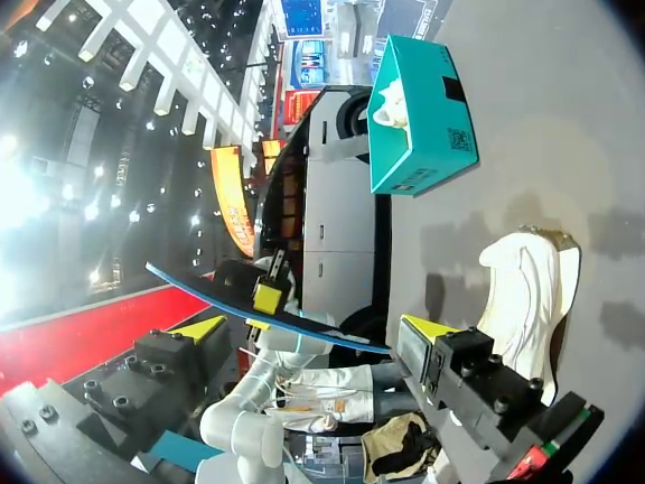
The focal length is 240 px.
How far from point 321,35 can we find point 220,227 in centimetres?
692.0

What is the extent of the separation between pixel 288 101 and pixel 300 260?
5973mm

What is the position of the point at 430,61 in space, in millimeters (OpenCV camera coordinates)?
(231, -372, 348)

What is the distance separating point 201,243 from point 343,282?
562.7 centimetres

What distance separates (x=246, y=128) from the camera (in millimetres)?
6960

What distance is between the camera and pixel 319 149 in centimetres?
262.4

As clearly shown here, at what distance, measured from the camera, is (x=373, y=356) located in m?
2.550

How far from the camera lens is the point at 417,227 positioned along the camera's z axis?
0.695 metres

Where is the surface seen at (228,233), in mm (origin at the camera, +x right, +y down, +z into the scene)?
(-3025, -265, 7273)

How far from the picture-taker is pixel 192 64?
15.619 ft

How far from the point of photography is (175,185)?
17.866ft

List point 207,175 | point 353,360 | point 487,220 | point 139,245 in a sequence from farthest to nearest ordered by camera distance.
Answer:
point 207,175, point 139,245, point 353,360, point 487,220

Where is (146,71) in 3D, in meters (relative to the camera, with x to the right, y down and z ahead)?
(-4.400, -4.308, 3.519)

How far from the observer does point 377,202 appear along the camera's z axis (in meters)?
2.614

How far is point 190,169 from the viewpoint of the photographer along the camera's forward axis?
231.42 inches

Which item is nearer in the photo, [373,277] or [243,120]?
[373,277]

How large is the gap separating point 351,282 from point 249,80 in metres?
7.844

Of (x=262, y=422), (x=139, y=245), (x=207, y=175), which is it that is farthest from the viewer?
(x=207, y=175)

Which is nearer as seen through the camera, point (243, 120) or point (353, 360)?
point (353, 360)

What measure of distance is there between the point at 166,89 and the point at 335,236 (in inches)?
234.81

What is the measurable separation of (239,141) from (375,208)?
6.265 metres

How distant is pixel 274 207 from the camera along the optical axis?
2.724 metres
